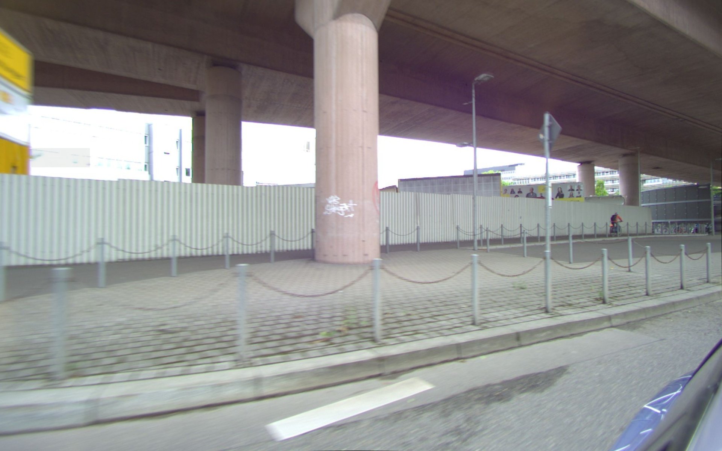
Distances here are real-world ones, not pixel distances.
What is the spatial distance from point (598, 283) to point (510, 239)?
12.8 metres

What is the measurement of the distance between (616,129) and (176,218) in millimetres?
43713

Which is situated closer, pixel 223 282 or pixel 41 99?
pixel 41 99

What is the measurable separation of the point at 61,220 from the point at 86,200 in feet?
2.81

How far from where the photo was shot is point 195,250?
13.1 metres

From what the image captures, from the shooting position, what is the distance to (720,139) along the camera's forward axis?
4710 cm

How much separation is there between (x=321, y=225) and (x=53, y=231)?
7.93 metres

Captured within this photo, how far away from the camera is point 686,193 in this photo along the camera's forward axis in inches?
2123

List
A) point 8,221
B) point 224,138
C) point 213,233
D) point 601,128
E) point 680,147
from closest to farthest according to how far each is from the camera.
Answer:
point 8,221 < point 213,233 < point 224,138 < point 601,128 < point 680,147

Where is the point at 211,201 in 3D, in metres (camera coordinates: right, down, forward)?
(-5.25, -0.68, 13.49)

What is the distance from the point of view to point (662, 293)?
698cm

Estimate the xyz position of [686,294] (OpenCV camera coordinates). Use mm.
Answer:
(6088, 1304, 6875)

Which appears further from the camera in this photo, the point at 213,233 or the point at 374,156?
the point at 213,233

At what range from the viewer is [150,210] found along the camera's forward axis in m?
12.4

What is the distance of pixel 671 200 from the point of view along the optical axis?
55.8 m

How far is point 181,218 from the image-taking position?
1296 centimetres

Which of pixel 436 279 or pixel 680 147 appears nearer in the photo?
pixel 436 279

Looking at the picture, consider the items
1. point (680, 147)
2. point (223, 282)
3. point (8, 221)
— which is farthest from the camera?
point (680, 147)

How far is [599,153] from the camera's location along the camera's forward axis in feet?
144

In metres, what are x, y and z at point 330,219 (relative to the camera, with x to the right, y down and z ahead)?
(-0.73, -0.05, 10.70)

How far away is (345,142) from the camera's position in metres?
10.6

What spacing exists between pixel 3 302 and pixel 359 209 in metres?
7.53

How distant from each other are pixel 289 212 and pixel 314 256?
13.0 ft
